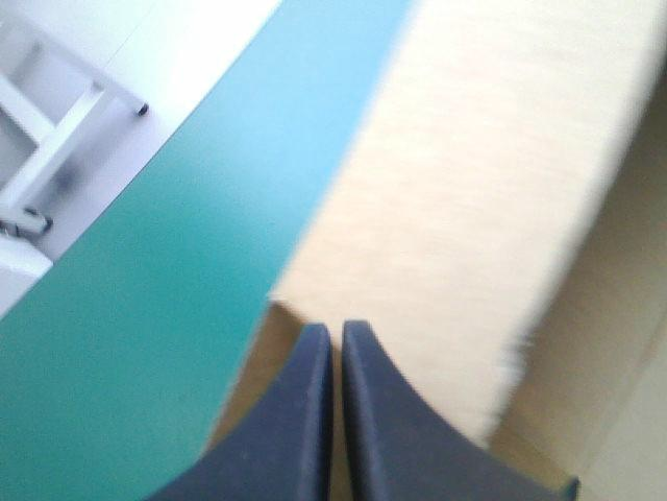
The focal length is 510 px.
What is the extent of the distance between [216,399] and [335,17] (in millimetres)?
390

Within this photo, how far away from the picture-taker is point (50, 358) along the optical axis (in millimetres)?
547

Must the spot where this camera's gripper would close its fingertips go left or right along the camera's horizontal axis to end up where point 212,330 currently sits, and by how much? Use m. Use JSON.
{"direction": "left", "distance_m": 0.108}

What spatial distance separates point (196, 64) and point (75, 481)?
4.143 feet

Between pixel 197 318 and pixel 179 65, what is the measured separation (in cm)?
124.1

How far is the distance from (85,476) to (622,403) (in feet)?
1.438

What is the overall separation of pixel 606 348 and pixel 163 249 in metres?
0.407

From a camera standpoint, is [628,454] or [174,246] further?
[174,246]

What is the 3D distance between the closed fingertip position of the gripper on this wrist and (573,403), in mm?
257

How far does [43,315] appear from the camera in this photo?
1.909ft

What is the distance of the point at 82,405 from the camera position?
1.646 ft

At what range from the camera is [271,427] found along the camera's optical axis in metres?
0.076

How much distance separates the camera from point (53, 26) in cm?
195.7

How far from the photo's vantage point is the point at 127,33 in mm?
1715

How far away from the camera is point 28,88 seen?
177.4cm

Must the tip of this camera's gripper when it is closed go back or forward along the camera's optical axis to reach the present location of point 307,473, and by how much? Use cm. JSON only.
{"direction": "back", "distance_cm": 5.6}

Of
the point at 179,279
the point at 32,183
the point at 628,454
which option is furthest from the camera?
the point at 32,183

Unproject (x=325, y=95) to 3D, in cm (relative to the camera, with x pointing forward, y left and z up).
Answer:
(50.6, 0.4, 12.7)

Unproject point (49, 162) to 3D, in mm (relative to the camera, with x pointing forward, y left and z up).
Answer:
(1355, 730, 162)

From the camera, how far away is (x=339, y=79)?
0.505 meters

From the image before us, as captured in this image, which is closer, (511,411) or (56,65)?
(511,411)

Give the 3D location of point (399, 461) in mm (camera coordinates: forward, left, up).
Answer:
(66, -9, -30)

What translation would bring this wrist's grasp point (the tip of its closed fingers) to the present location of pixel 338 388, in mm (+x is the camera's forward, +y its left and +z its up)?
(-2, 0, -6)

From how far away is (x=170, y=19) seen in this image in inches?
64.47

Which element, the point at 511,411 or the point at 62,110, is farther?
the point at 62,110

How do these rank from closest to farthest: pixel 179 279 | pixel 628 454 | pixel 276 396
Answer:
pixel 276 396 < pixel 628 454 < pixel 179 279

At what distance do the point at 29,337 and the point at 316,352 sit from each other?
588mm
